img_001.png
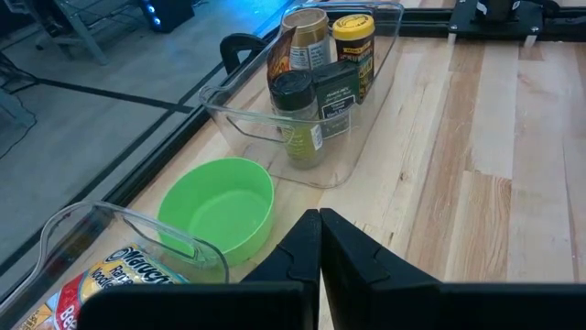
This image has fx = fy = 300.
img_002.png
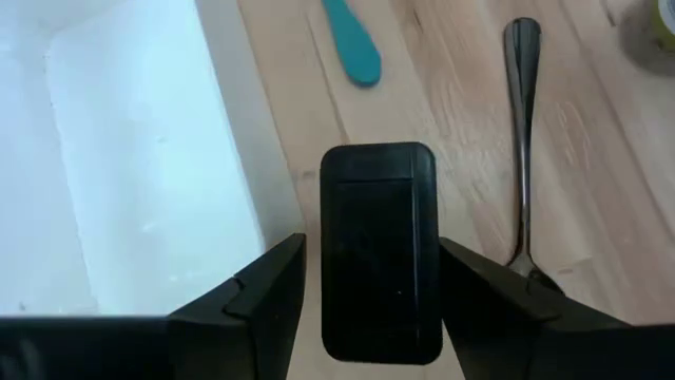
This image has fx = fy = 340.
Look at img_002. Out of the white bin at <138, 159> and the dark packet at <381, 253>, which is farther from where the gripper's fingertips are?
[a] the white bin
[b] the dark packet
[a]
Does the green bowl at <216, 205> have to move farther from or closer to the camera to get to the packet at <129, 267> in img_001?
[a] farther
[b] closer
[b]
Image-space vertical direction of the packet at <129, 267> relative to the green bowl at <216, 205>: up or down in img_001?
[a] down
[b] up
[a]
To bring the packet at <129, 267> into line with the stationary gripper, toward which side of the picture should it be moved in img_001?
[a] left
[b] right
[b]
